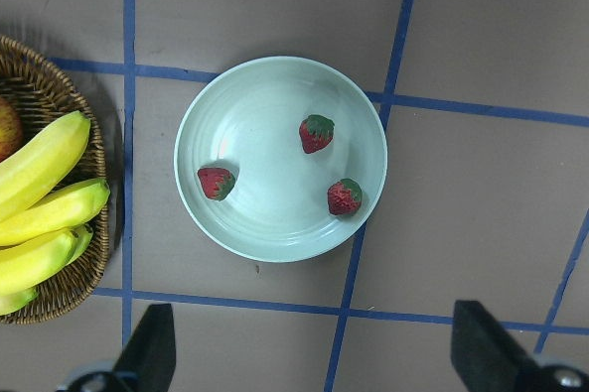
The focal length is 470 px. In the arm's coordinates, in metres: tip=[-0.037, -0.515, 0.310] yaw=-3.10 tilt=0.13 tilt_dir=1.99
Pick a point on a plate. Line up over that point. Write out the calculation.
Plate: pixel (271, 111)
Where the gripper would land: (282, 138)
Error right in the image ≈ -0.010 m
Error up in the image ≈ 0.026 m
Image right, in the arm's axes = (cos(yaw), sin(yaw)) = (cos(-3.10), sin(-3.10)) = (-0.999, -0.042)
Image up, in the arm's axes = (-sin(yaw), cos(yaw)) = (0.042, -0.999)
Move = error right · image right + error up · image up = -0.010 · (-0.999, -0.042) + 0.026 · (0.042, -0.999) = (0.011, -0.026) m
Goal = tip + move = (-0.037, -0.515) + (0.011, -0.026) = (-0.026, -0.541) m
Distance to move = √(0.011² + (-0.026)²) = 0.028 m
Lined up before the move (within 0.02 m)? 0.028 ≥ 0.02, so no
